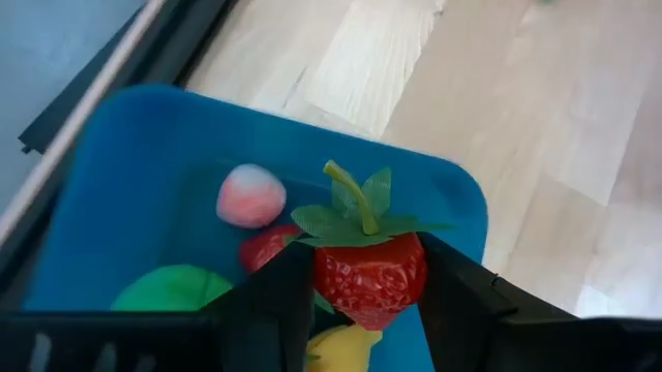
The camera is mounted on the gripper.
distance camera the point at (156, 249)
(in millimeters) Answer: That's 141 mm.
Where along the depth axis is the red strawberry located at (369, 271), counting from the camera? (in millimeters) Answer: It's roughly 79 mm from the lens.
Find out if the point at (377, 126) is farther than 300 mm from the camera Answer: no
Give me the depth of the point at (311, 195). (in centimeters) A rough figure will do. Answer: Approximately 16 cm.
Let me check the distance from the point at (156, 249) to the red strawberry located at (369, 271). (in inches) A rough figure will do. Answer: Estimated: 4 in.
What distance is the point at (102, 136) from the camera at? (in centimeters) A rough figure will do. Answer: It's about 10 cm away.
